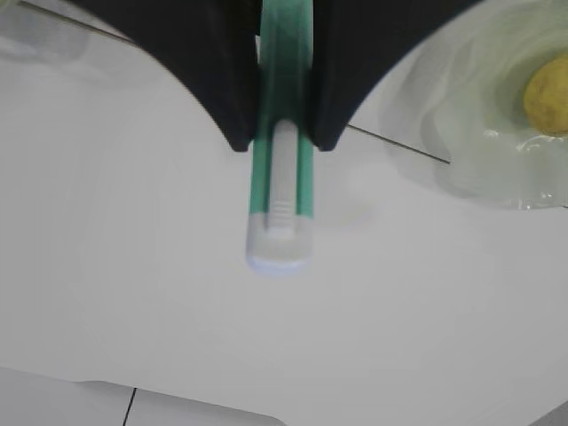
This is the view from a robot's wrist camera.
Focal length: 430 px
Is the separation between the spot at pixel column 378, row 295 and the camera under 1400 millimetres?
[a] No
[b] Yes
b

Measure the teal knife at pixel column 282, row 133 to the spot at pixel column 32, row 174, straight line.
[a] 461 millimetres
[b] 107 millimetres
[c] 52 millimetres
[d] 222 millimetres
a

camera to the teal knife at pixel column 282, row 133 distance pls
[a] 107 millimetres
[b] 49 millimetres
a

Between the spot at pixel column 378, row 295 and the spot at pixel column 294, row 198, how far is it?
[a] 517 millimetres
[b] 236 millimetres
a

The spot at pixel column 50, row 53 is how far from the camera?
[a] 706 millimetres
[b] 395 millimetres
b

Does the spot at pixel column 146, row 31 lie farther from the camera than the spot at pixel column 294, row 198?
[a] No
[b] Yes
a

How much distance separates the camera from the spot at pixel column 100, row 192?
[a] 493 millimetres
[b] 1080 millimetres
a

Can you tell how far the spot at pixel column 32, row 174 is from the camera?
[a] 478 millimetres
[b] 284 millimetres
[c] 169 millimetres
a

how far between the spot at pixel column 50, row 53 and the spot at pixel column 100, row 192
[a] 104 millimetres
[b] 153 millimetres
b

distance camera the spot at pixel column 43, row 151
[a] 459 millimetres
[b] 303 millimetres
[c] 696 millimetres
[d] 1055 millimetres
a

